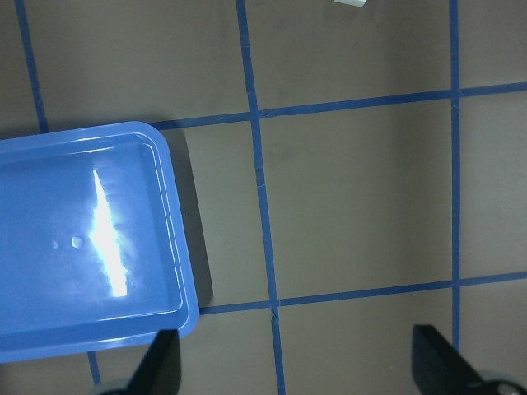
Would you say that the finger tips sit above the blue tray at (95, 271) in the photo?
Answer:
No.
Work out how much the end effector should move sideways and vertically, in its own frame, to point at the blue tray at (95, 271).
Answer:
You'd move 22.5cm left and 7.1cm down.
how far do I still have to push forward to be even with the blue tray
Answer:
Roughly 31.3cm.
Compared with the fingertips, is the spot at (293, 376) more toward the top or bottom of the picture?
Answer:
The spot at (293, 376) is closer to the bottom edge than the fingertips.
